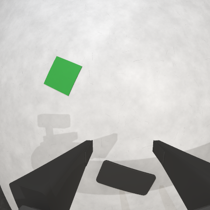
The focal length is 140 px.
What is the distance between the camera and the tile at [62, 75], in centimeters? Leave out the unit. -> 34.4
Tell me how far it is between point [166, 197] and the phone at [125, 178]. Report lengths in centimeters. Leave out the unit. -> 16.0
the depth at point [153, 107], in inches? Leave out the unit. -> 12.9
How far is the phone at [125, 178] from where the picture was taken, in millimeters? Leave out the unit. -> 326
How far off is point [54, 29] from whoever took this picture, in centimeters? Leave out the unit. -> 34.9
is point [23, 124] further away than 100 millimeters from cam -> Yes.
